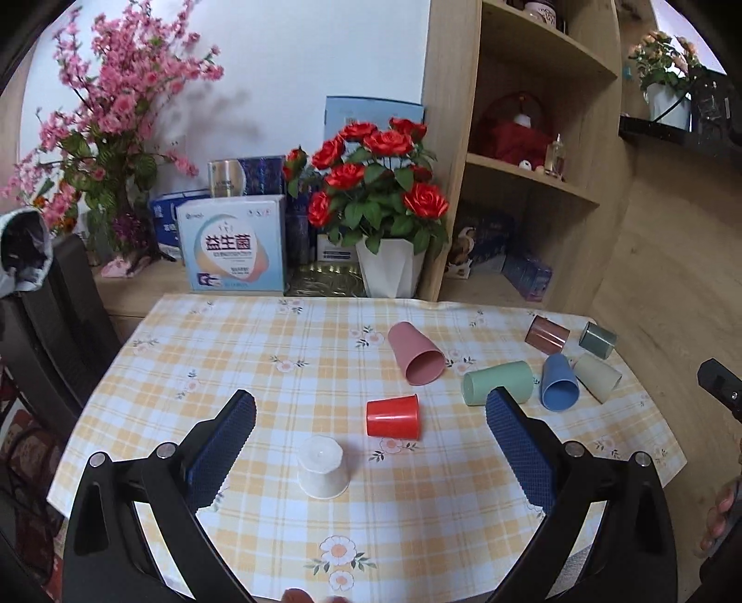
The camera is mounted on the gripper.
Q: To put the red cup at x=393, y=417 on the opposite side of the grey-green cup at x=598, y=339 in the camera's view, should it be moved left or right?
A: right
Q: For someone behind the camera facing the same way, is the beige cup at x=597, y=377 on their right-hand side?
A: yes
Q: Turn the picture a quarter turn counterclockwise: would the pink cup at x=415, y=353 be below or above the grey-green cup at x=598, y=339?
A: below
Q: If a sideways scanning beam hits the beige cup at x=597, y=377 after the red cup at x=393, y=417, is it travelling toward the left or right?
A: right
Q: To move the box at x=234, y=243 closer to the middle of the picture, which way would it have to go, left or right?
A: right
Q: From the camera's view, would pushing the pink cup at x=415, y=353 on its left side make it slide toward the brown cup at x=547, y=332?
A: yes
